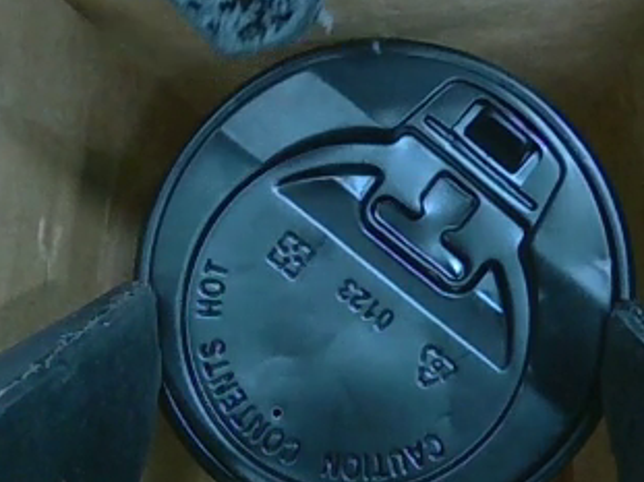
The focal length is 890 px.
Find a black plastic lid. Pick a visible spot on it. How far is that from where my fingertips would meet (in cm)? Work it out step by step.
Where the fingertips would meet: pixel (380, 311), depth ≈ 14.9 cm
Black plastic lid: pixel (390, 265), depth ≈ 14.9 cm
Ahead = object depth − fingertip depth = 14.9 − 14.9 = 0.0 cm
Right of the fingertips ≈ 0.2 cm
Down from the fingertips ≈ -0.8 cm
Total distance = √(ahead² + right² + down²) = √(0.0² + 0.2² + (-0.8)²) = 0.8 cm
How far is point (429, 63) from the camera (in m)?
0.15
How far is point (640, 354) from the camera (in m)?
0.12
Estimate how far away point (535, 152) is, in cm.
14.7
